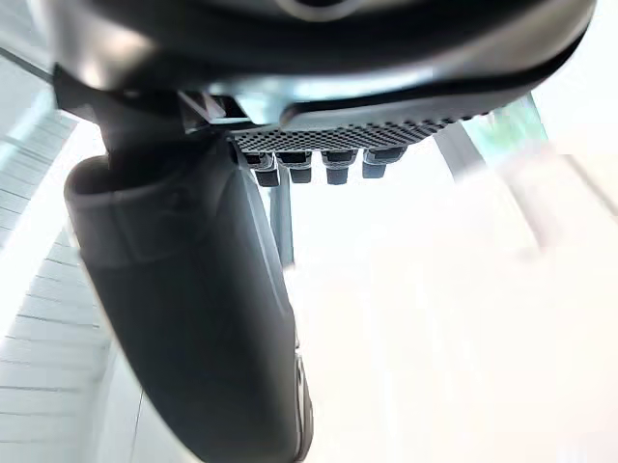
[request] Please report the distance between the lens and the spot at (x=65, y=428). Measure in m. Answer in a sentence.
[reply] From the lens, the spot at (x=65, y=428) is about 1.219m away.
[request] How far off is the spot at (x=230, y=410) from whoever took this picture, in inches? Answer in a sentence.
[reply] The camera sees the spot at (x=230, y=410) at a depth of 2.4in.
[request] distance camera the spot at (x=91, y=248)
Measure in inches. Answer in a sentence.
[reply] Looking through the camera, the spot at (x=91, y=248) is about 1.8in away.
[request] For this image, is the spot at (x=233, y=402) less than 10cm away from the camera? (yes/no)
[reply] Yes.
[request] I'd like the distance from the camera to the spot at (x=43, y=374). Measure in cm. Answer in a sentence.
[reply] The spot at (x=43, y=374) sits 122.3cm from the camera.
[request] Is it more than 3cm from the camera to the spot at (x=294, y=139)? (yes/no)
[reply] Yes.
